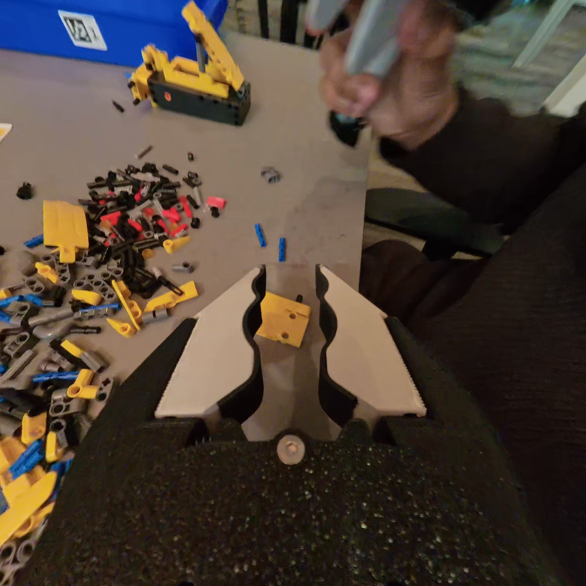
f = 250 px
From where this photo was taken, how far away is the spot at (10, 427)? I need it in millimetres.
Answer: 132 mm
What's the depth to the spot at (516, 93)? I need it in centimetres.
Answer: 228.8 cm
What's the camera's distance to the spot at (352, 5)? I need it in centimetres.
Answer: 14.9 cm
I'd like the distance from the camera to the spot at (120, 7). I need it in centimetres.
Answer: 28.5 cm
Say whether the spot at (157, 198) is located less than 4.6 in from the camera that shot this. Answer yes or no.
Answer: No
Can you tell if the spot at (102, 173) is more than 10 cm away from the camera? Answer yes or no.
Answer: Yes
